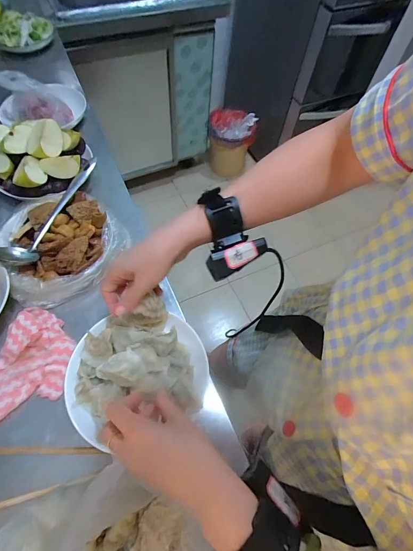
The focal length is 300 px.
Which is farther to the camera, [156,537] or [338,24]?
[338,24]

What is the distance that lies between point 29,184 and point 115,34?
0.829 meters

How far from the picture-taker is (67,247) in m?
0.469

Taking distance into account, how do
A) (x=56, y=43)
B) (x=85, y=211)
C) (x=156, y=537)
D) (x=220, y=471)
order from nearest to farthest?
1. (x=220, y=471)
2. (x=156, y=537)
3. (x=85, y=211)
4. (x=56, y=43)

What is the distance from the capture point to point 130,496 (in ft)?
0.987

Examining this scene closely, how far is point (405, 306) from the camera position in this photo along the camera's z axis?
0.192 metres

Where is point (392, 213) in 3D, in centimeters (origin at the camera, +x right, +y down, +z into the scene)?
(13.4, -4.5, 21.7)

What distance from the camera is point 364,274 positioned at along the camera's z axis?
0.767 feet

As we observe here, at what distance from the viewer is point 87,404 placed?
0.385 m

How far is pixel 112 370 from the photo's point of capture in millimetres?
354

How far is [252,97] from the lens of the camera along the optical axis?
1495 millimetres

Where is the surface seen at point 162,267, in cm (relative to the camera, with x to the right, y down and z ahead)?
(-4.9, -0.9, 32.9)

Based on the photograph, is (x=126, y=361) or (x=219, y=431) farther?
(x=219, y=431)

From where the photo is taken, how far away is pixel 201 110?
146.6 cm

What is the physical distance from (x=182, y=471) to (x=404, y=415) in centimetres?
17.8

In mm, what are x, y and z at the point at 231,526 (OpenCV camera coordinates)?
(18, 185, 228)

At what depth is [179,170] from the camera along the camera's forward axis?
5.578 feet

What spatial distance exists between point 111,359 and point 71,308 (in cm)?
15.4

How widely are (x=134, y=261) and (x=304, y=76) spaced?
1.481m

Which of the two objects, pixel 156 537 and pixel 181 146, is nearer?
pixel 156 537

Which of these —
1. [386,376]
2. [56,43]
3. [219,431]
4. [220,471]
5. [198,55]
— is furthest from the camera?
[198,55]

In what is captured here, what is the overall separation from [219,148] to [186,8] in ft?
2.130

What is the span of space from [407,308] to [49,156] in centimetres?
57.5
